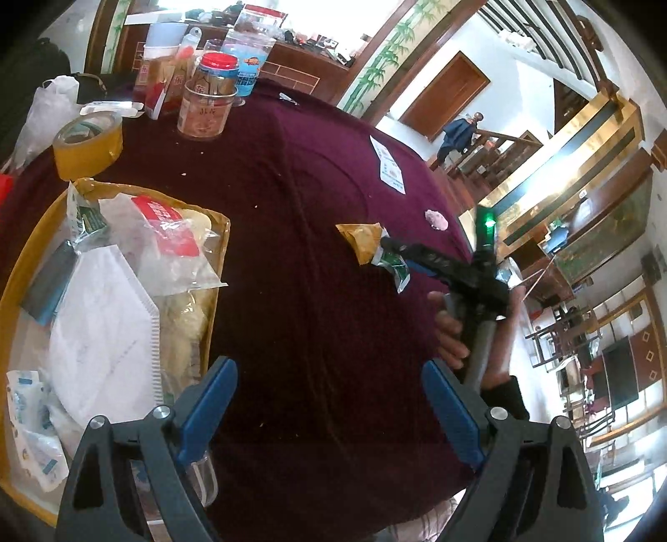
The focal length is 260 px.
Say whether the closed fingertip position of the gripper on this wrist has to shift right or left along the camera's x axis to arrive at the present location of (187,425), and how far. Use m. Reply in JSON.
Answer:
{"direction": "left", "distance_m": 0.046}

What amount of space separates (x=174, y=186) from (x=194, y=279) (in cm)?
18.5

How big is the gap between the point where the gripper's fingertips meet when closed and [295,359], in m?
0.11

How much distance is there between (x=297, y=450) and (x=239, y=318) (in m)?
0.13

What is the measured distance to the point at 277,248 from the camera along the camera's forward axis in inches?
11.31

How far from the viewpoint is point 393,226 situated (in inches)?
17.41

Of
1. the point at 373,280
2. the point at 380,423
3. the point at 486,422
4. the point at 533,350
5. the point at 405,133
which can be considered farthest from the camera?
the point at 405,133

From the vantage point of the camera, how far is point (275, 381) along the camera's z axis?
214 mm

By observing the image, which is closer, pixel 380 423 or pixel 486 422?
pixel 486 422

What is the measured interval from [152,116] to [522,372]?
124.74 inches

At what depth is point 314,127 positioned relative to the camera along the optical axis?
0.50 meters

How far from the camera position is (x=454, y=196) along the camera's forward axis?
269.6cm

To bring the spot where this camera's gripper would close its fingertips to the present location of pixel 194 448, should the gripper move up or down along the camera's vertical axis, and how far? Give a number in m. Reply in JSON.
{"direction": "down", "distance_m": 0.020}

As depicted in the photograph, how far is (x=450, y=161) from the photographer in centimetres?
296.7

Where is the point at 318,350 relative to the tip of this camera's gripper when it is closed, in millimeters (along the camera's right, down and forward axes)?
(-10, 29, 120)

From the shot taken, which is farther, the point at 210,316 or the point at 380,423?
the point at 380,423

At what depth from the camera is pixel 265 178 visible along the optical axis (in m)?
0.34

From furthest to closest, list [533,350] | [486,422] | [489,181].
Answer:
[489,181], [533,350], [486,422]

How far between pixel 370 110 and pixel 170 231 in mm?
1440

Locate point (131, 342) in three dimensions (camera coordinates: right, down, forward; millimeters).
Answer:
(-112, 31, 111)

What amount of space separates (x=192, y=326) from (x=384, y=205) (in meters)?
0.41

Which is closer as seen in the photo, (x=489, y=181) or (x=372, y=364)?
(x=372, y=364)

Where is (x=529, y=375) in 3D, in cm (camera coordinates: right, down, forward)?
(223.9, 98.4, 209.7)

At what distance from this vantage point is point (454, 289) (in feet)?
0.87

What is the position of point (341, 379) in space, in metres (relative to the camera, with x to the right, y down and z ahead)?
(0.012, 0.093, 0.247)

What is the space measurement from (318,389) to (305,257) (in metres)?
0.15

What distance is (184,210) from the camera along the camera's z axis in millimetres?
202
